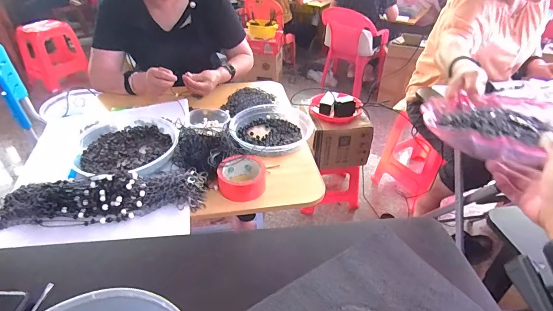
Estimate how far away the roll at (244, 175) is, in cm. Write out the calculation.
Endpoints: (217, 178), (265, 178)
True size: about 10.2 cm
Size in the image = 265 - 217 = 48 px
Focal length: about 330 px
Distance from the camera = focal length * true size / size in the image = 330 * 10.2 / 48 = 70.1 cm
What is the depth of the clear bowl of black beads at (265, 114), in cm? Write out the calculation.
Endpoints: (228, 129), (314, 129)
True size: about 22.4 cm
Size in the image = 314 - 228 = 86 px
Distance from the camera = focal length * true size / size in the image = 330 * 22.4 / 86 = 86.0 cm
